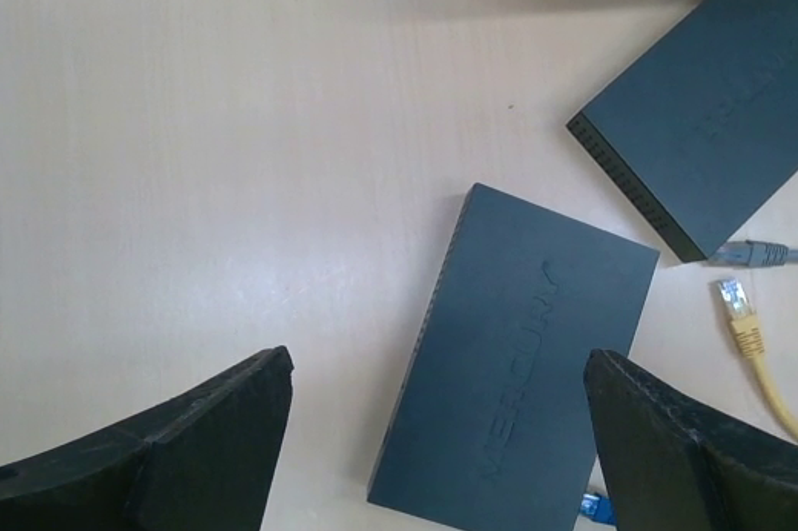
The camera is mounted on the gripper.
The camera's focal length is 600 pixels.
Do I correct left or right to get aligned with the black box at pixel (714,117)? Right
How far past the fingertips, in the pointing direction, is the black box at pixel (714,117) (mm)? Approx. 179 millimetres
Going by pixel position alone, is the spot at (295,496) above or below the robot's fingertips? Below
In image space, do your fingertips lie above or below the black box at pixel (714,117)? Below
